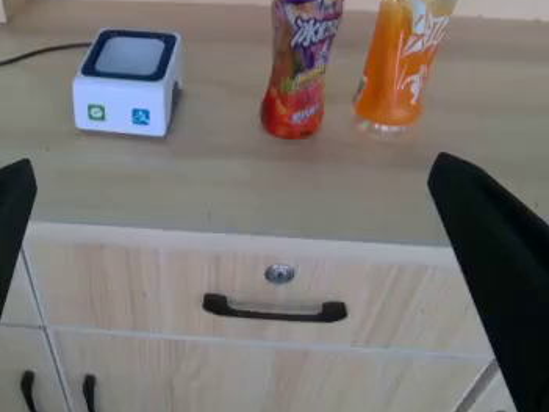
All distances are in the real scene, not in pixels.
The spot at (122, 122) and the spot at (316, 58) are 194 millimetres apart.
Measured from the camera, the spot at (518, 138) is 586 millimetres away.
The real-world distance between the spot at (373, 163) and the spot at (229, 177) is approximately 147 millimetres.
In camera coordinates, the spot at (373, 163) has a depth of 527 millimetres.
